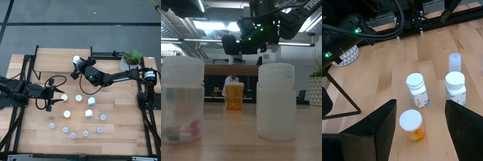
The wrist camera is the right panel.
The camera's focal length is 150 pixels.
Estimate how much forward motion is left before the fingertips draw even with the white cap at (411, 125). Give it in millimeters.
137 millimeters

